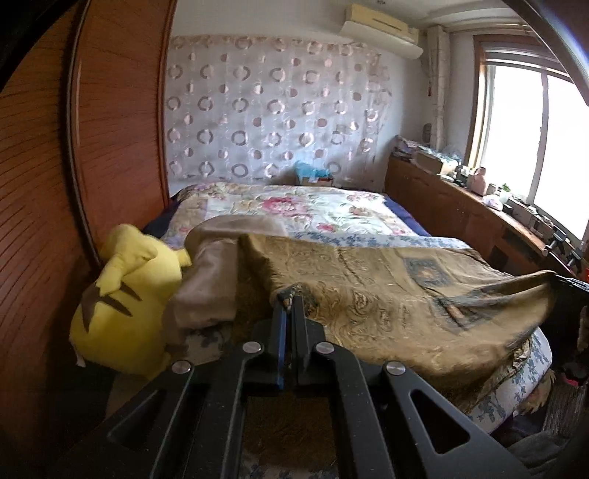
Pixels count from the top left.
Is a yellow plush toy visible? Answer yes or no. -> yes
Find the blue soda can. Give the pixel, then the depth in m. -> I can't answer that: there isn't a blue soda can in the photo.
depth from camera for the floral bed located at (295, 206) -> 1.23 meters
